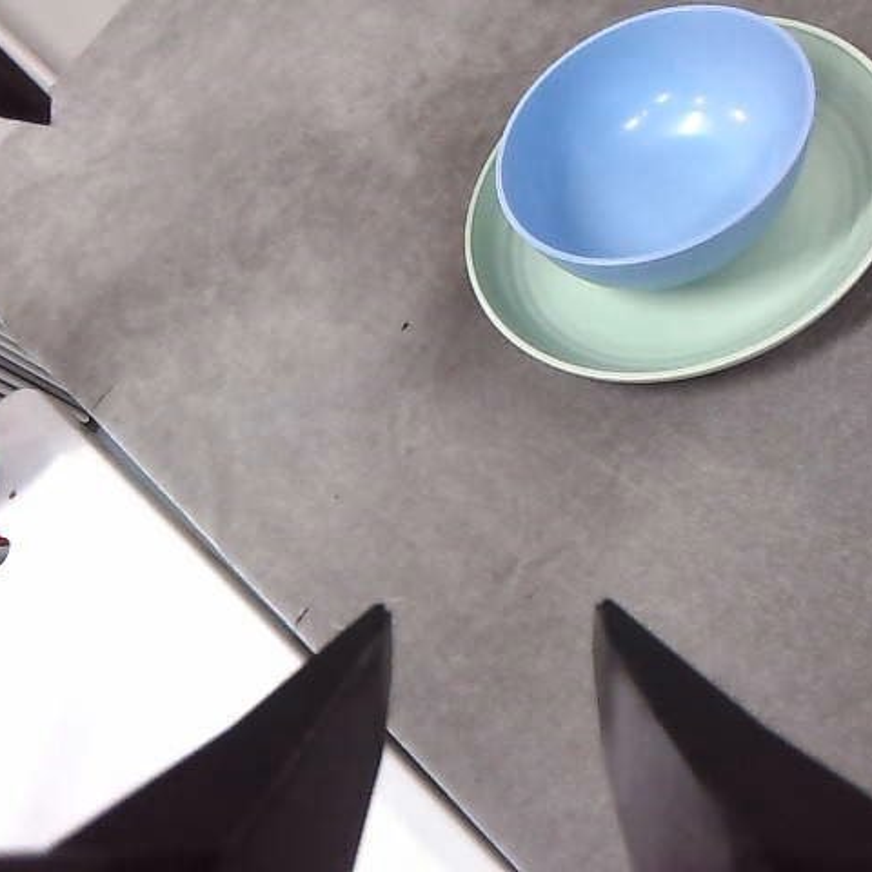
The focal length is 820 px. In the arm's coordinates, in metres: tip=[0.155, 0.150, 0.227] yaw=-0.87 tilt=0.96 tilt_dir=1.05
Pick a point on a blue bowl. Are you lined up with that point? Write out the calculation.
Blue bowl: at (649, 158)
Spot straight below the gripper: (741, 784)
Gap right in the picture ≈ -0.001 m
Gap up in the picture ≈ 0.280 m
Picture right, in the arm's axes = (cos(yaw), sin(yaw)) = (cos(-0.87), sin(-0.87)) = (0.645, -0.764)
Picture up, in the arm's axes = (-sin(yaw), cos(yaw)) = (0.764, 0.645)
Move = gap right × picture right + gap up × picture up = -0.001 × (0.645, -0.764) + 0.280 × (0.764, 0.645) = (0.213, 0.181) m
New position = tip + move = (0.155, 0.150) + (0.213, 0.181) = (0.368, 0.331) m
Distance to move = √(0.213² + 0.181²) = 0.280 m
Lined up (within 0.02 m)? 0.280 ≥ 0.02, so no
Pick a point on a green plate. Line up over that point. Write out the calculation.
Green plate: at (596, 331)
Spot straight below the gripper: (741, 784)
Gap right in the picture ≈ -0.036 m
Gap up in the picture ≈ 0.195 m
Picture right, in the arm's axes = (cos(yaw), sin(yaw)) = (cos(-0.87), sin(-0.87)) = (0.645, -0.764)
Picture up, in the arm's axes = (-sin(yaw), cos(yaw)) = (0.764, 0.645)
Move = gap right × picture right + gap up × picture up = -0.036 × (0.645, -0.764) + 0.195 × (0.764, 0.645) = (0.126, 0.153) m
New position = tip + move = (0.155, 0.150) + (0.126, 0.153) = (0.281, 0.303) m
Distance to move = √(0.126² + 0.153²) = 0.198 m
Already lined up (within 0.02 m)? 0.198 ≥ 0.02, so no
